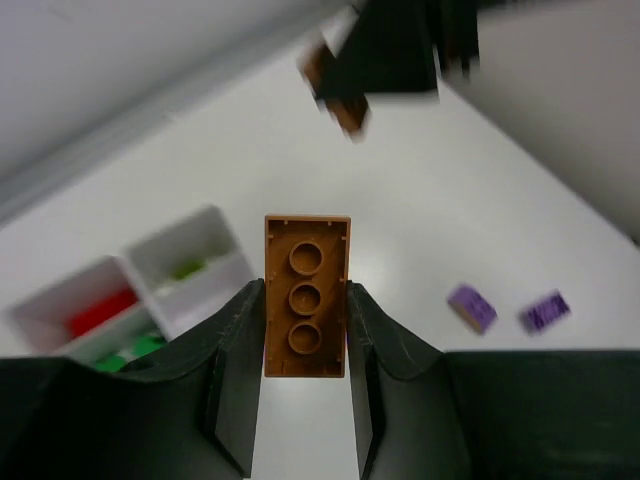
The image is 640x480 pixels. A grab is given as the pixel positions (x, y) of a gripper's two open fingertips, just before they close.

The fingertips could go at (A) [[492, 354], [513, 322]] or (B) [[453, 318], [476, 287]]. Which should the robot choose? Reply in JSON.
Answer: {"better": "B", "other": "misses"}

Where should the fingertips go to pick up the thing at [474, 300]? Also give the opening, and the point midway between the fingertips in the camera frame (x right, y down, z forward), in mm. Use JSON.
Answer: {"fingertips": [[456, 327], [483, 289]], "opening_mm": 69, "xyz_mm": [194, 89, 516]}

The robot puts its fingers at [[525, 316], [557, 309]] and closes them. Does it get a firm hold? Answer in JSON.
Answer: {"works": false, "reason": "too_narrow"}

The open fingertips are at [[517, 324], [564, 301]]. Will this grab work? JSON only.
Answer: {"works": true}

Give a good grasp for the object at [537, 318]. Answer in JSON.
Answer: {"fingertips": [[530, 296], [553, 330]]}

